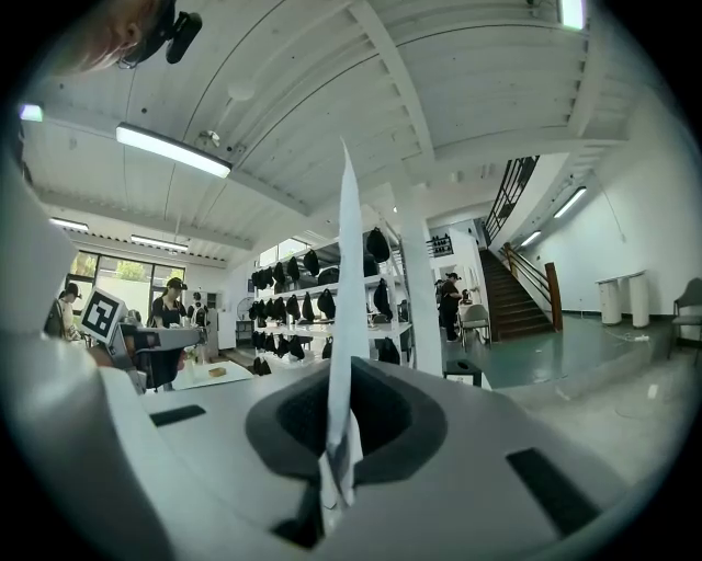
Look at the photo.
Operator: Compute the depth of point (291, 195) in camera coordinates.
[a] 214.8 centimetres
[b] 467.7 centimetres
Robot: [a] 214.8 centimetres
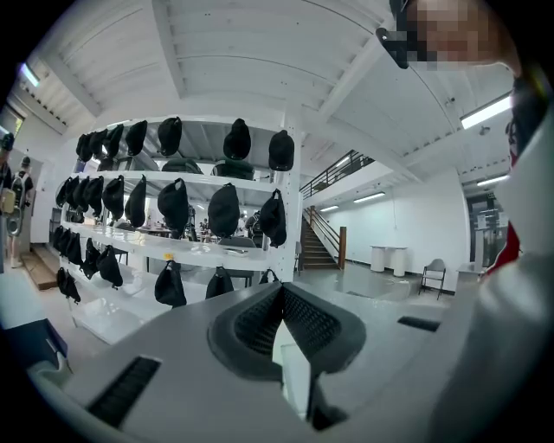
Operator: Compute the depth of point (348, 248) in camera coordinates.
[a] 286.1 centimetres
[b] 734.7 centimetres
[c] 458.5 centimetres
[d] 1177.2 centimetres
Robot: [c] 458.5 centimetres
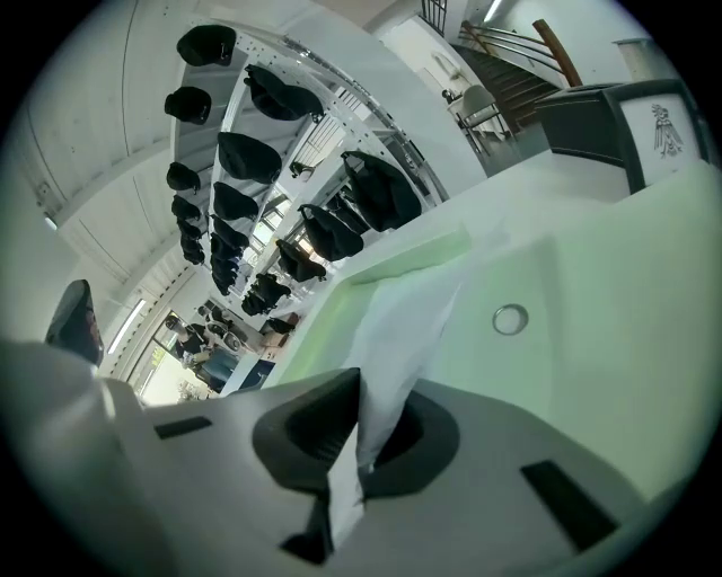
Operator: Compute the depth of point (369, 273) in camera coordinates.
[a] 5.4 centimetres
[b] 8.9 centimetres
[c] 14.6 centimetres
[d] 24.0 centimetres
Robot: [d] 24.0 centimetres
